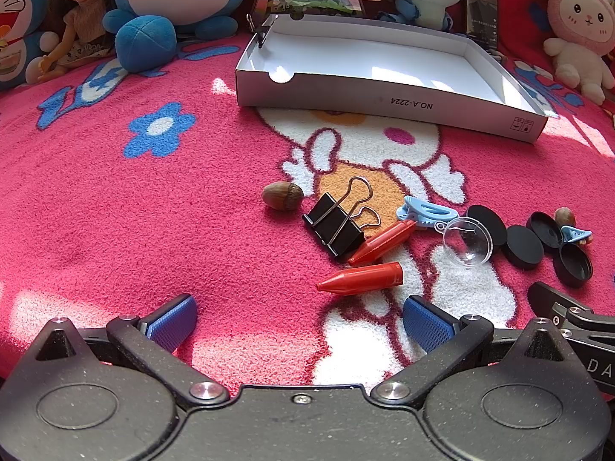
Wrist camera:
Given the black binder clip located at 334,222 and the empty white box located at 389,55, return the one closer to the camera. the black binder clip
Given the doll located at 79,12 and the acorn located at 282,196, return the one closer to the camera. the acorn
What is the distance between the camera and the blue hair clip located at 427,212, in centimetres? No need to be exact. 18 cm
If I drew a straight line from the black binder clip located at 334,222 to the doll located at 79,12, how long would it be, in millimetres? 523 mm
